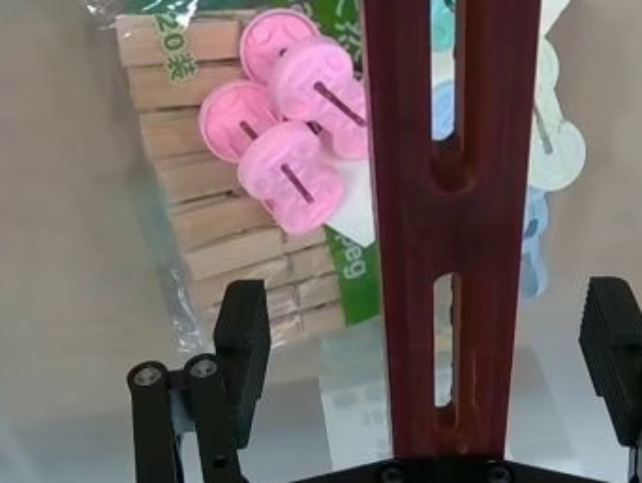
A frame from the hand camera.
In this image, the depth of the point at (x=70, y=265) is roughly 30 cm.
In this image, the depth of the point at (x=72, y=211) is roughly 28 cm.
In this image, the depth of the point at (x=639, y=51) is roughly 27 cm.
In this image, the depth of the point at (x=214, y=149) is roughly 22 cm.
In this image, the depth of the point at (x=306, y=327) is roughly 28 cm.
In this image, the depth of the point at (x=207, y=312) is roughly 27 cm.
